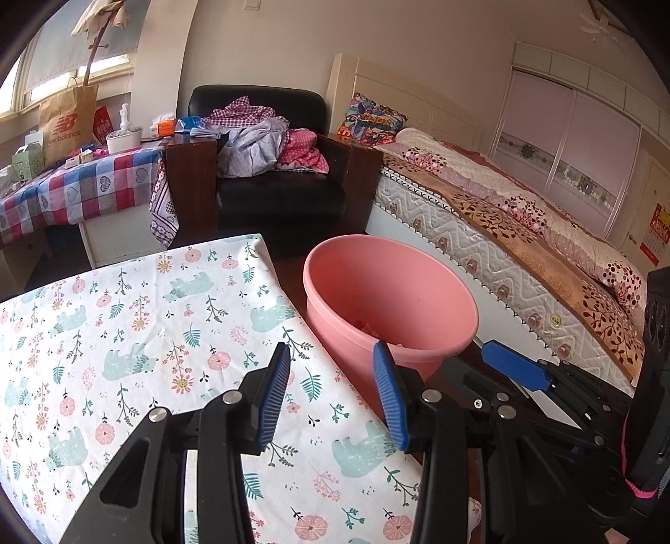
depth reading for pixel (417, 367) (cm) = 23
floral cloth pixel = (126, 335)
less depth (the pink plastic bin vs pixel (434, 112)) = pink plastic bin
distance between the black armchair near (277, 184) and pixel (270, 421) (cm) = 100
measured depth of pixel (483, 378) (cm) = 12
bed pixel = (522, 230)
